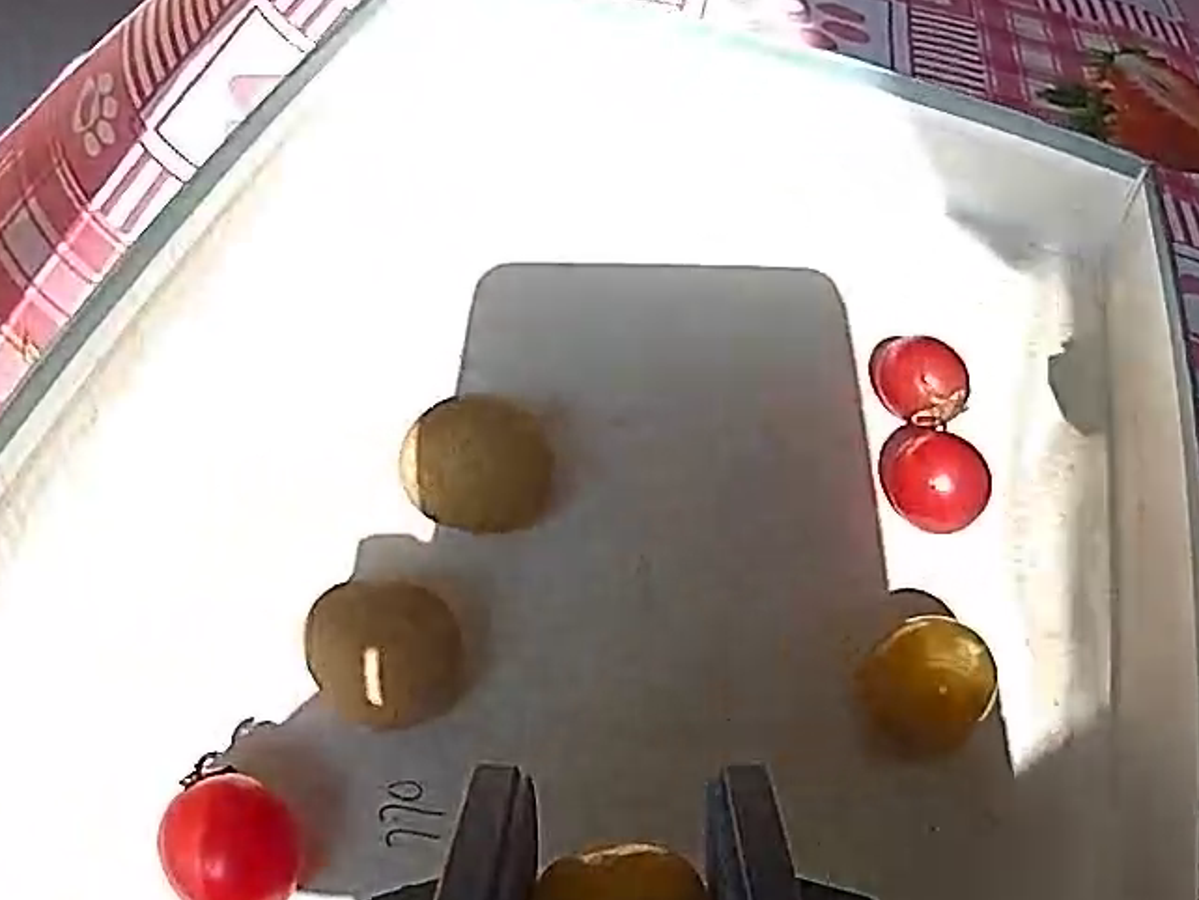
Q1. If you stood beside the camera facing the same way as the lens, which side is the brown fruit @ [387, 646] on, right or left?
A1. left

Q2. If a grasp were aimed at the exact centre of this view, on which side of the gripper would the red cherry tomato @ [221, 841] be, right or left?
A2. left

